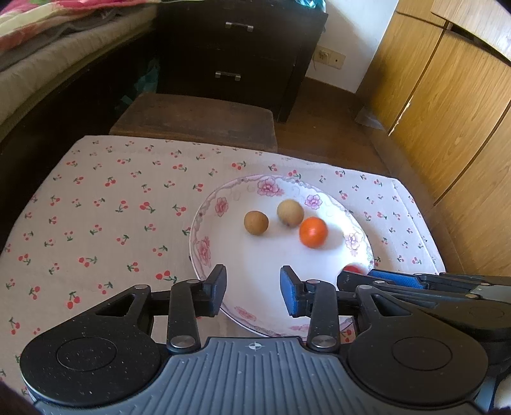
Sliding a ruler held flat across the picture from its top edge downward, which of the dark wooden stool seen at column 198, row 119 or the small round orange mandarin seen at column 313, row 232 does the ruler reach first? the dark wooden stool
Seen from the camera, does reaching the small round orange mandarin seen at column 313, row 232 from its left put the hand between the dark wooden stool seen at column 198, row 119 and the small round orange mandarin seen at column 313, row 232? yes
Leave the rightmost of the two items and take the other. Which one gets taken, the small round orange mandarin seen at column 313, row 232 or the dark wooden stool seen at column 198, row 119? the dark wooden stool
